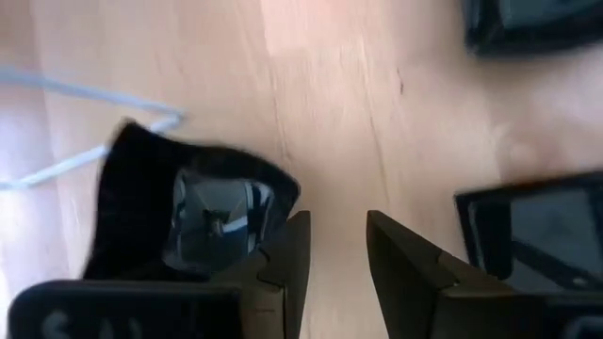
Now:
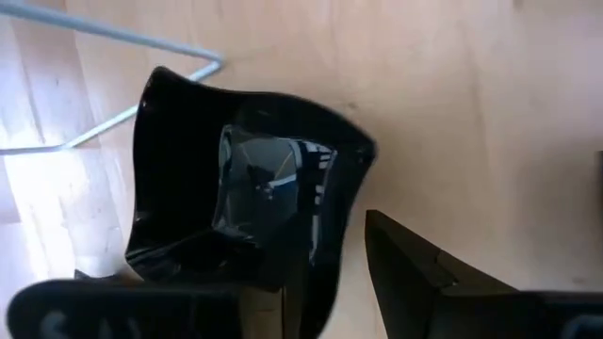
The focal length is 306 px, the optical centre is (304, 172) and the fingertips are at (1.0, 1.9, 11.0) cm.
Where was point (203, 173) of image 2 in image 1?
[159, 210]
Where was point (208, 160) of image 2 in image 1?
[163, 198]
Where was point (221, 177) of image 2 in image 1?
[175, 214]
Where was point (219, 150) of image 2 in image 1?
[173, 189]
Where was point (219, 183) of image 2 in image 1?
[172, 219]
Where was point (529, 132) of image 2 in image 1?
[414, 180]
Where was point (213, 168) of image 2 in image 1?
[167, 205]
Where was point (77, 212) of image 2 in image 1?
[21, 251]
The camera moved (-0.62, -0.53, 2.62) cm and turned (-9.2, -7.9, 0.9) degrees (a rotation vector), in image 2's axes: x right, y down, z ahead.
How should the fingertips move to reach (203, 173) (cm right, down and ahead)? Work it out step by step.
In image 1: (159, 210)
Lens distortion: small
Corrected for the turn = (159, 210) rotated by (9.2, 7.9, -0.9) degrees = (209, 162)
Disparity in y = 162 - 173 = -11 px
Pixels from centre = 162 - 172 = -10 px
Depth = (focal length * move down - pixels from centre * move ahead) / disparity = (306 * (-0.53) - (-10) * 2.62) / (-11) = (-162.18 - (-26.2)) / (-11) = -135.98 / (-11) = 12.4 cm
Right of the camera = (x - centre x) * depth / focal length = (203 - 304) * 12.4 / 306 = -4.1 cm
Down from the camera = (y - centre y) * depth / focal length = (173 - 172) * 12.4 / 306 = 0.0 cm
From the fingertips = (right, down, depth) - fingertips = (-4.1, 0.0, 12.4) - (1.0, 1.9, 11.0) = (-5.1, -1.9, 1.4) cm
Is that point where the fingertips would close? no
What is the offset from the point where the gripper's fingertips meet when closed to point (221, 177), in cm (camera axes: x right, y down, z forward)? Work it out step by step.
In image 1: (175, 214)
Lens distortion: small
Corrected for the turn = (175, 214) rotated by (9.2, 7.9, -0.9) degrees = (223, 165)
Disparity in y = 165 - 177 = -12 px
Pixels from centre = 165 - 172 = -7 px
Depth = (focal length * move down - pixels from centre * move ahead) / disparity = (306 * (-0.53) - (-7) * 2.62) / (-12) = (-162.18 - (-18.34)) / (-12) = -143.84 / (-12) = 12.0 cm
Right of the camera = (x - centre x) * depth / focal length = (221 - 304) * 12.0 / 306 = -3.3 cm
Down from the camera = (y - centre y) * depth / focal length = (177 - 172) * 12.0 / 306 = 0.2 cm
From the fingertips = (right, down, depth) - fingertips = (-3.3, 0.2, 12.0) - (1.0, 1.9, 11.0) = (-4.3, -1.7, 1.0) cm
Is that point where the fingertips would close? no
